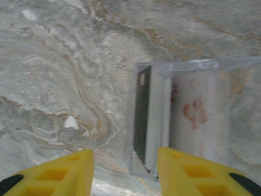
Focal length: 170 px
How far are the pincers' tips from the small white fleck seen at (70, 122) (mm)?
~152 mm
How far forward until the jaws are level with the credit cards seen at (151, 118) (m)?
~0.047 m
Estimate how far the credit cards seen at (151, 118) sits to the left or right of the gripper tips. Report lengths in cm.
2.2 cm to the right
